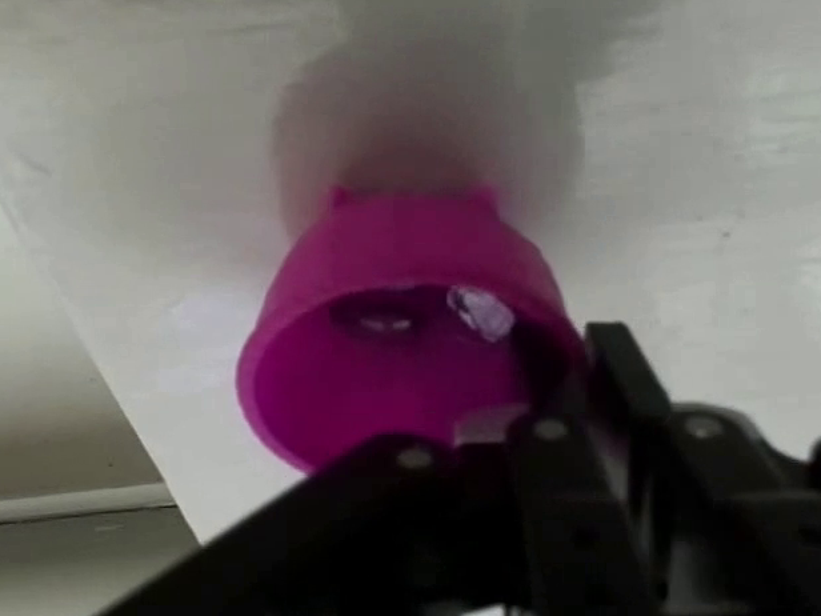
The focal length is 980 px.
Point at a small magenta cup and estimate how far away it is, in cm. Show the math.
Pixel: (408, 239)
Edges: (242, 350), (553, 281)
Apparent size = √((553 - 242)² + (350 - 281)²) = 319 px
Physical size ≈ 5.2 cm
Depth = focal length × physical size / apparent size = 980 × 5.2 / 319 = 16.0 cm
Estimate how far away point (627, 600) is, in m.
0.088
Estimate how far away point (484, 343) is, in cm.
19.6
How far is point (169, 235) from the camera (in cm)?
18.5
